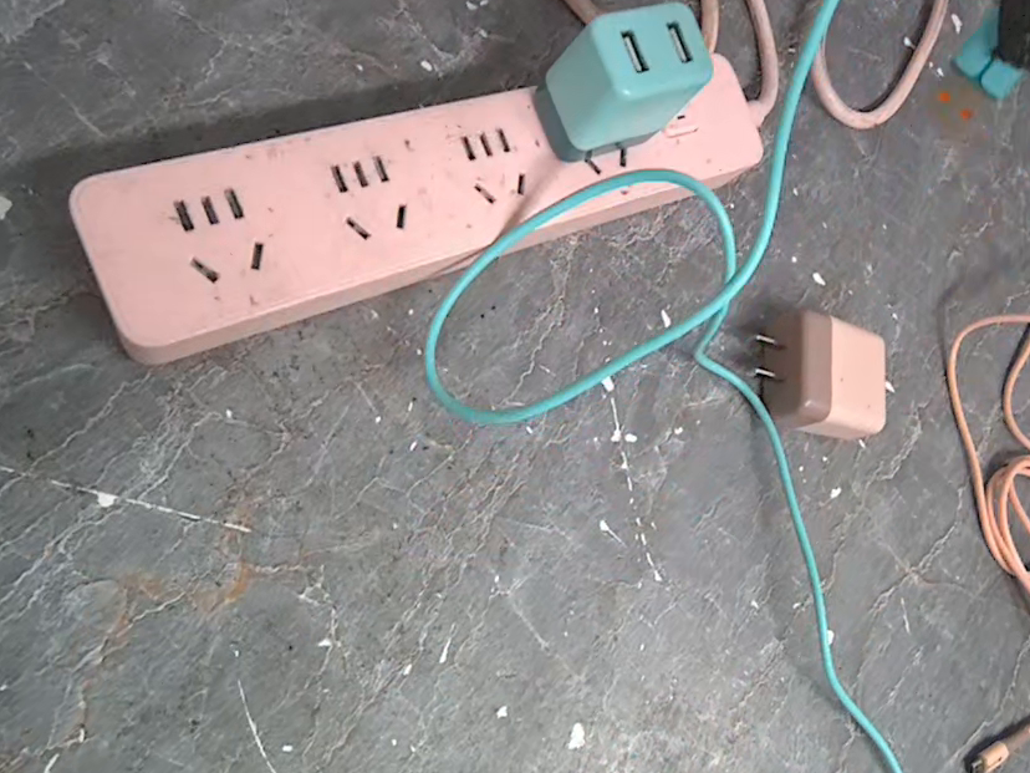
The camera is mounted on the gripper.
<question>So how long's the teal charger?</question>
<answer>2.2 in</answer>
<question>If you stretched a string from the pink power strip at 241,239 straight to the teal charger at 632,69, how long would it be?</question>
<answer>4.6 in</answer>
